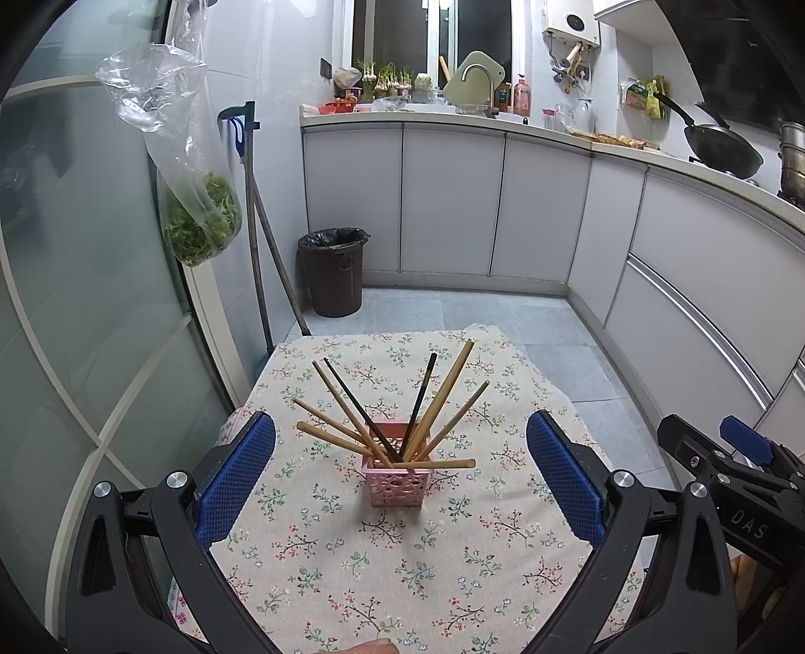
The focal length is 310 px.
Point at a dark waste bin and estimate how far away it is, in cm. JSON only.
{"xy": [331, 253], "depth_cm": 106.6}
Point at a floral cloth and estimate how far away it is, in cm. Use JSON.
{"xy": [465, 573], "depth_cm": 28.5}
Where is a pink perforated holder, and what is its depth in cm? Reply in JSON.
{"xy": [390, 487], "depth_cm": 33.3}
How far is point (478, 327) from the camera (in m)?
0.73
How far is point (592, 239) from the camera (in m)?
1.11
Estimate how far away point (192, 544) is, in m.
0.04
